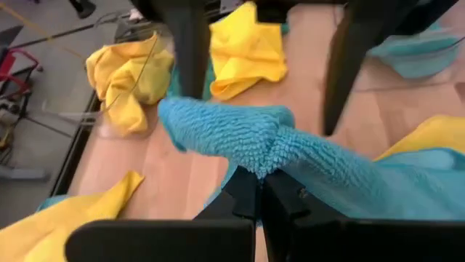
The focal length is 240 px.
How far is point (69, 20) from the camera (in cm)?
310.8
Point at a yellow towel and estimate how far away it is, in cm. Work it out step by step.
Pixel: (115, 62)
Edges: (124, 43), (145, 130)
Size in the image = sqrt((145 - 124)^2 + (130 - 43)^2) = 89 px
Actual size ≈ 15.8 cm
Depth = focal length * actual size / size in the image = 240 * 15.8 / 89 = 42.6 cm
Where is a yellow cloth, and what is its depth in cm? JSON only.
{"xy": [33, 239], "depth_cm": 31.3}
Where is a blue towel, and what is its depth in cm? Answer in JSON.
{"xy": [200, 123], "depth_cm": 10.2}
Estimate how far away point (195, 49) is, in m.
0.120
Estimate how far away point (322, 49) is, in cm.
40.7
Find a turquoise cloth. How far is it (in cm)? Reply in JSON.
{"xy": [418, 55], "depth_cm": 27.6}
